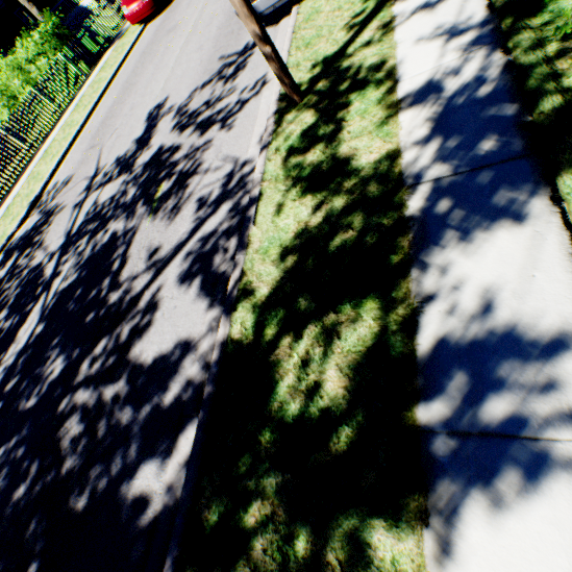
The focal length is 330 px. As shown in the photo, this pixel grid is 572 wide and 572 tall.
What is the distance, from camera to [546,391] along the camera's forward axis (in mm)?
2033

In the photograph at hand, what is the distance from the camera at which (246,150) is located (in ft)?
17.8

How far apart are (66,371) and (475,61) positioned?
6.81 meters

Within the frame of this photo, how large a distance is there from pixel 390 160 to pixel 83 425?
4.92 meters

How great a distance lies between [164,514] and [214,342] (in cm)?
163

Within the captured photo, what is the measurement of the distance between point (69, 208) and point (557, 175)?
32.2ft

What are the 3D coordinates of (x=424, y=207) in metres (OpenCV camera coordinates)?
(1.32, -0.75, 3.05)

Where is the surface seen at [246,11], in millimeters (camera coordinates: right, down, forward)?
(-486, -3403, 3979)

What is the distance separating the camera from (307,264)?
11.5 ft

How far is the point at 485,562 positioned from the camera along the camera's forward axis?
1892 mm

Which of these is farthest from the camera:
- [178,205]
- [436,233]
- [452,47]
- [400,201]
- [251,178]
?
[178,205]

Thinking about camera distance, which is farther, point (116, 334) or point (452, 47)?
point (116, 334)

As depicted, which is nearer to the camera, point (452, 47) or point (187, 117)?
point (452, 47)

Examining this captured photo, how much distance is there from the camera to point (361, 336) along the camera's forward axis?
112 inches

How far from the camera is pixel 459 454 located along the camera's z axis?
2.15m

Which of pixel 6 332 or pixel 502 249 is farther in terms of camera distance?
pixel 6 332

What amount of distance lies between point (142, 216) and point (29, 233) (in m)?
5.14

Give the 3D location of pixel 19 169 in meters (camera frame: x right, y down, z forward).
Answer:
(-11.00, -4.88, 14.19)

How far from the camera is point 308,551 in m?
2.39

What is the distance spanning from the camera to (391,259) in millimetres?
2999

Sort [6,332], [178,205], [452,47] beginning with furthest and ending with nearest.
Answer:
[6,332] > [178,205] > [452,47]

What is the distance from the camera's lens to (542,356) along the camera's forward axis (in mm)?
2112

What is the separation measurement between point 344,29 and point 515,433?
6.16 metres
